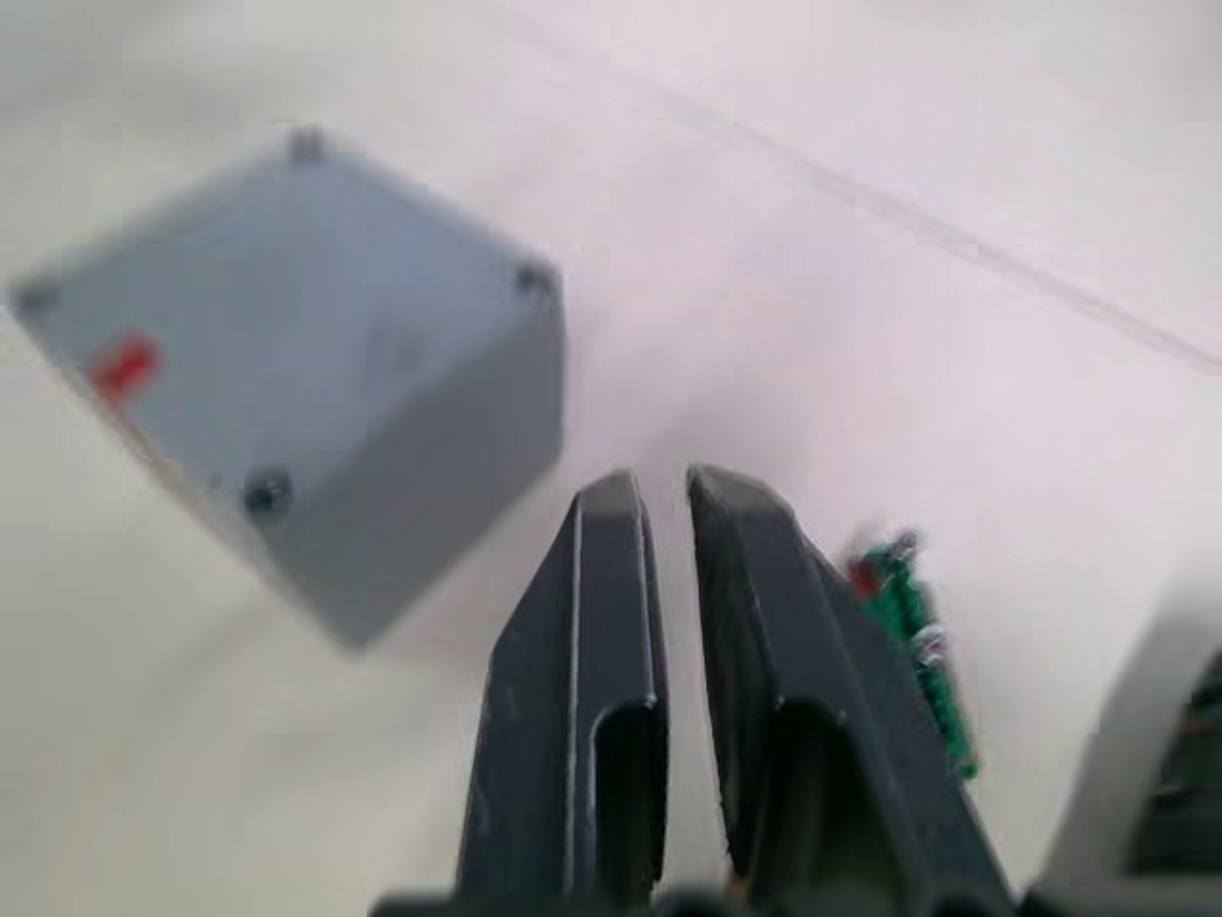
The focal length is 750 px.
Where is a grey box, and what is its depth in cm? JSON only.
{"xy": [325, 354], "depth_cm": 12.6}
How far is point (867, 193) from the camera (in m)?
0.252
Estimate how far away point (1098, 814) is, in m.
0.136
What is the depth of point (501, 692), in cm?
6.5
